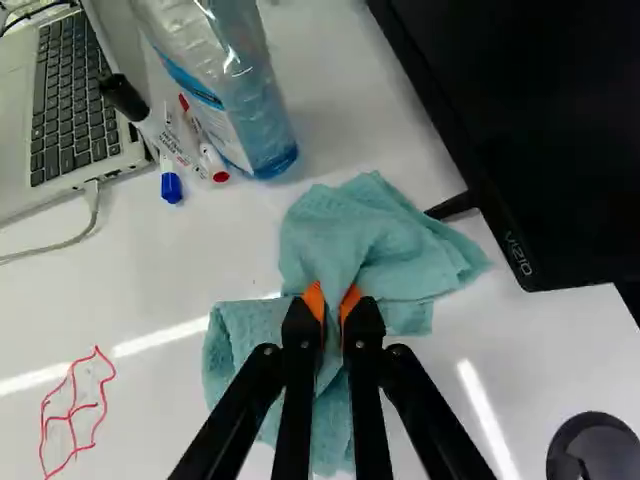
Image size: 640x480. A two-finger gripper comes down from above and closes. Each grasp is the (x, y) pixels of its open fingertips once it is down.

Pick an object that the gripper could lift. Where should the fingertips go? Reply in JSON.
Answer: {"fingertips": [[131, 134], [158, 102]]}

